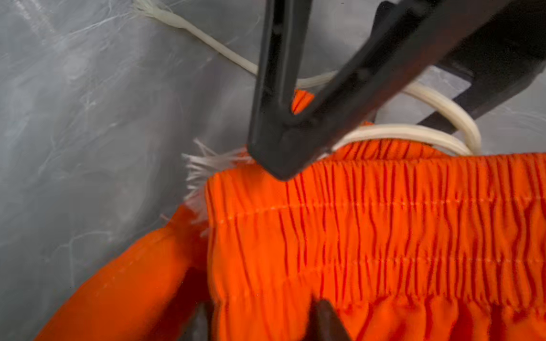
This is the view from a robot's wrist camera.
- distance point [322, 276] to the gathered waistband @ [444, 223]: 47 millimetres.
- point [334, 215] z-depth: 111 millimetres.
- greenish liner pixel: Can't see any greenish liner.
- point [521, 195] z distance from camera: 109 millimetres.
